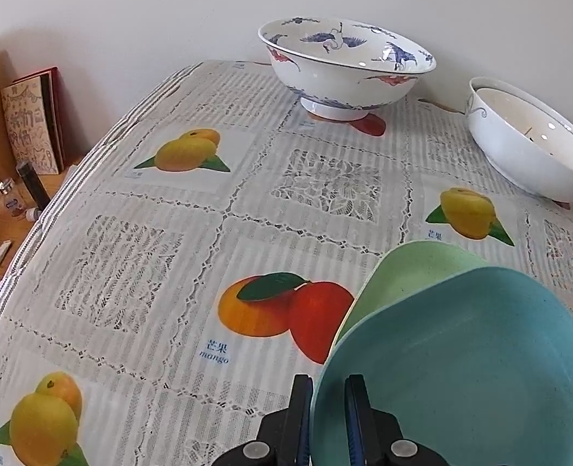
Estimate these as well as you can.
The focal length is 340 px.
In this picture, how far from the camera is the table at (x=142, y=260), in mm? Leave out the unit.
210

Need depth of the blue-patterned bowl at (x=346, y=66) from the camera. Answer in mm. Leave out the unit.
245

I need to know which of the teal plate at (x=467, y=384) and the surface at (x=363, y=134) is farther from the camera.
surface at (x=363, y=134)

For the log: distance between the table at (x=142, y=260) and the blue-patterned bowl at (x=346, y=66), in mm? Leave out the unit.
209

